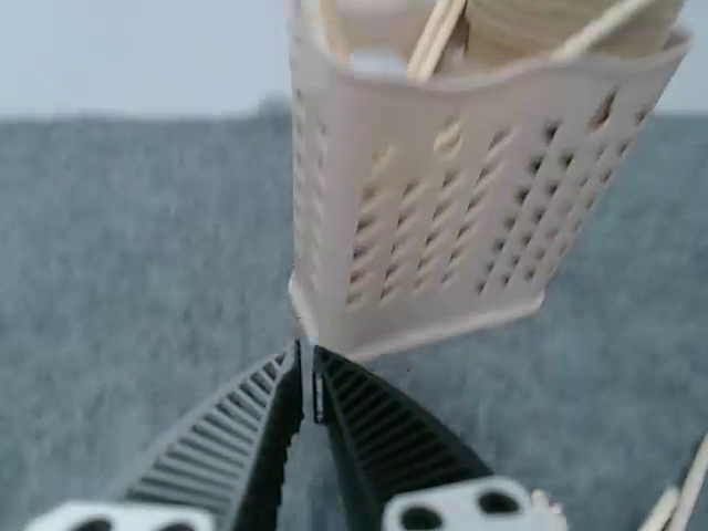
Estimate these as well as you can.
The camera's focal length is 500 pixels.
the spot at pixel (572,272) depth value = 293mm.
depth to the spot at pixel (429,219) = 187mm.
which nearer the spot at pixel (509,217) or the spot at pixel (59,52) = The spot at pixel (509,217).
